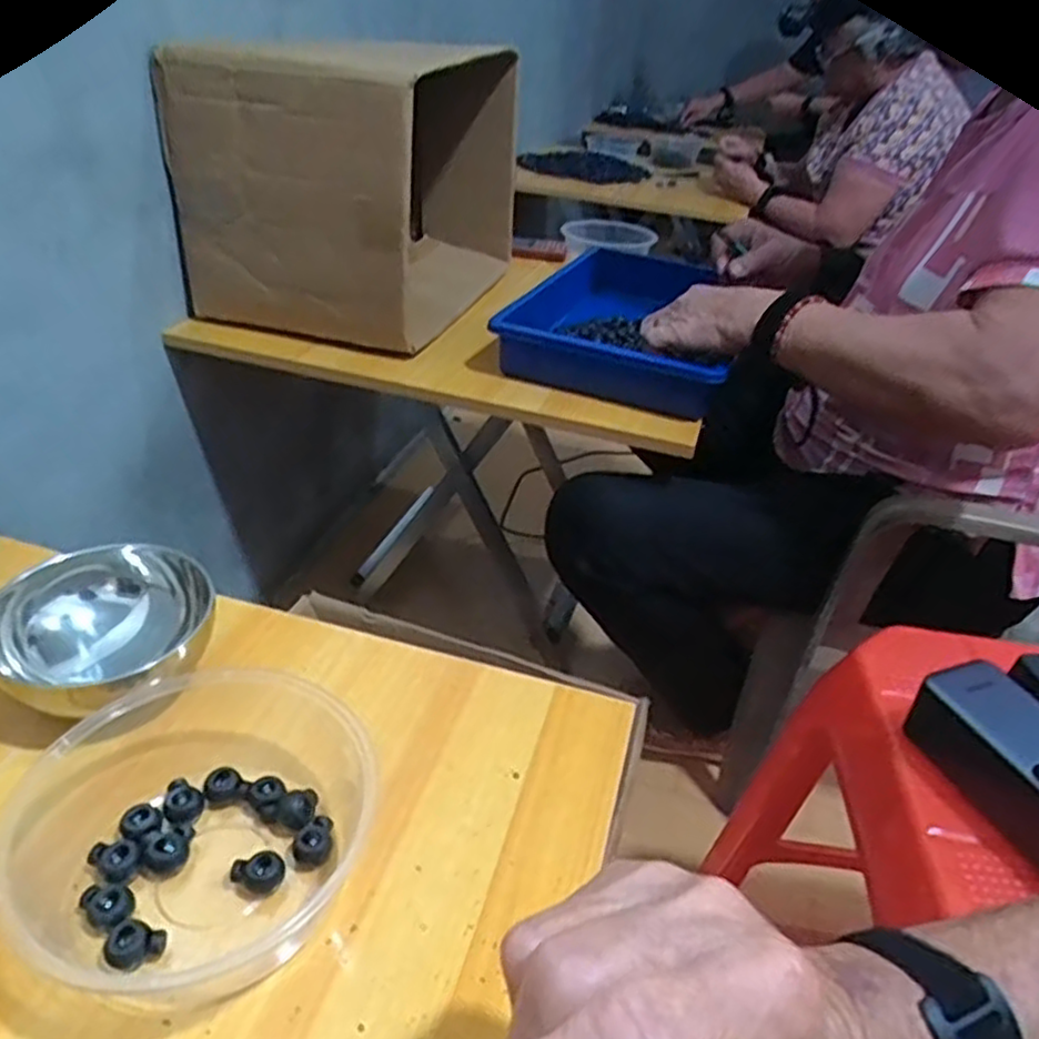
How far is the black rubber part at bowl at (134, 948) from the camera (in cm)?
31.1
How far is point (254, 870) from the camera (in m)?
0.334
